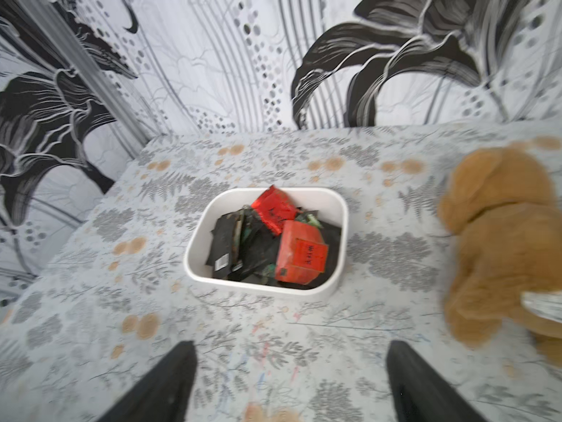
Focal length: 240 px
fingertips to the storage box located at (x=315, y=198) under 20 cm?

no

